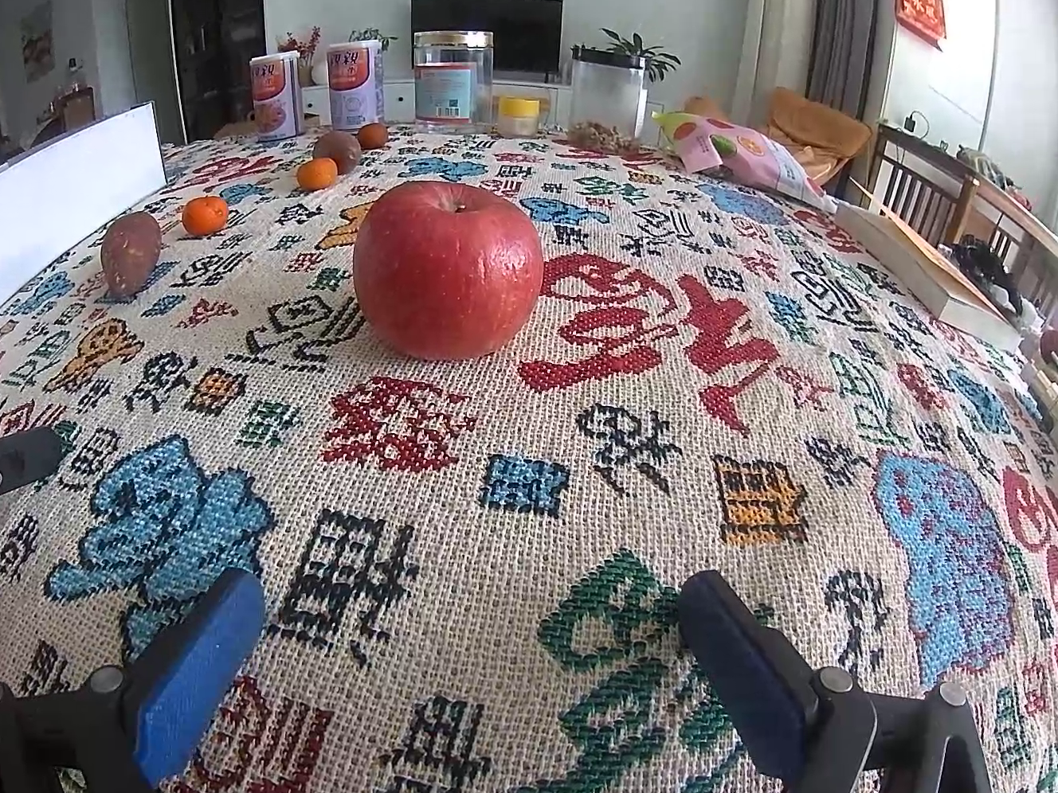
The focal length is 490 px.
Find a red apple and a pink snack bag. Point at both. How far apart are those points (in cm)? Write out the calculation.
Red apple: at (447, 267), depth ≈ 13.8 cm
Pink snack bag: at (740, 155), depth ≈ 37.6 cm
Difference across the image ≈ 35.6 cm
Depth difference = 37.6 − 13.8 = 23.8 cm
Total distance = √(difference across the image² + depth difference²) = √(35.6² + 23.8²) = 42.8 cm
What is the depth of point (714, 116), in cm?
148.1
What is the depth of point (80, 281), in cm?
24.2
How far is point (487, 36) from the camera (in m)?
0.404
